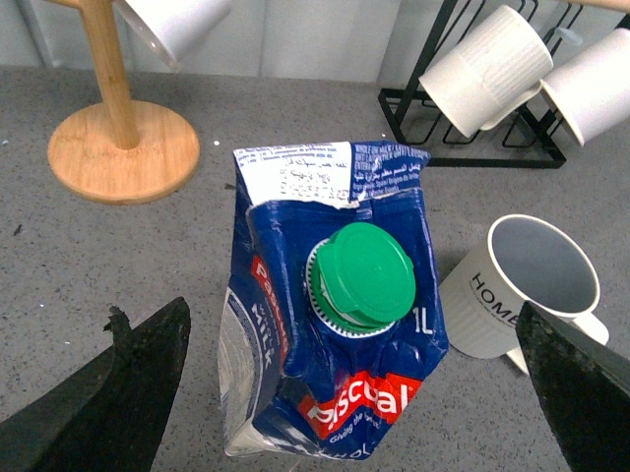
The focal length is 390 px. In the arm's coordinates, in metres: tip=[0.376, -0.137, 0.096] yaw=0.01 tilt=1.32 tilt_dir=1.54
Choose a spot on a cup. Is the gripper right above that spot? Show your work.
Cup: at (493, 71)
Going straight down, the gripper lands at: (354, 313)
Error right in the picture ≈ 0.158 m
Error up in the picture ≈ 0.300 m
Picture right, in the arm's axes = (cos(yaw), sin(yaw)) = (cos(0.01), sin(0.01)) = (1.000, 0.010)
Picture up, in the arm's axes = (-sin(yaw), cos(yaw)) = (-0.010, 1.000)
Move = error right × picture right + error up × picture up = 0.158 × (1.000, 0.010) + 0.300 × (-0.010, 1.000) = (0.155, 0.302) m
New position = tip + move = (0.376, -0.137) + (0.155, 0.302) = (0.531, 0.165) m
Length of the move = √(0.155² + 0.302²) = 0.339 m
Lined up (within 0.02 m)? 0.339 ≥ 0.02, so no
